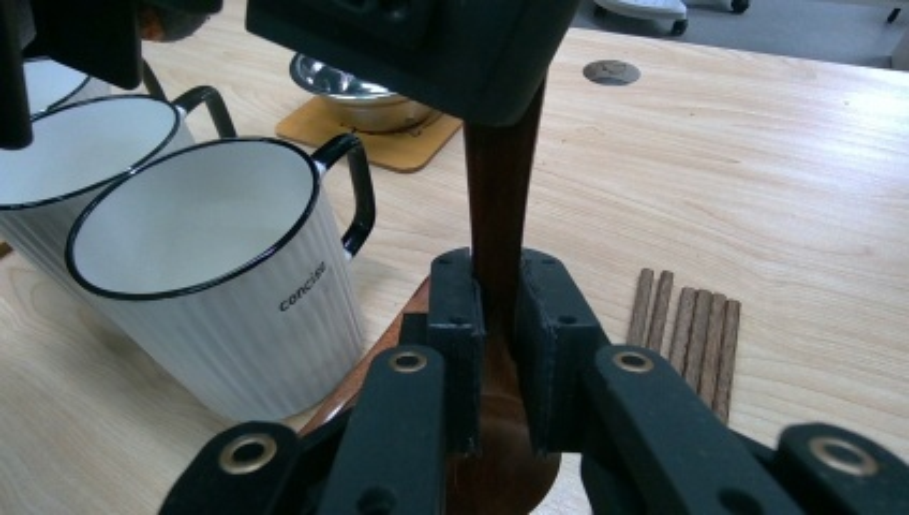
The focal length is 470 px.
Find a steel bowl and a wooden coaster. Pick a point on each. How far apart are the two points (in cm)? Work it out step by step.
Steel bowl: pixel (369, 108), depth ≈ 33.1 cm
Wooden coaster: pixel (399, 151), depth ≈ 34.4 cm
Gap across the image ≈ 3.4 cm
Depth gap = 34.4 − 33.1 = 1.3 cm
Distance = √(gap across the image² + depth gap²) = √(3.4² + 1.3²) = 3.6 cm
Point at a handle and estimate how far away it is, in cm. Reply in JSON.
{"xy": [346, 144], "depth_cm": 21.6}
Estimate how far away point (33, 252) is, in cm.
19.4
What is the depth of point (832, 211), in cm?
28.1
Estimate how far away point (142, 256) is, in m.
0.19
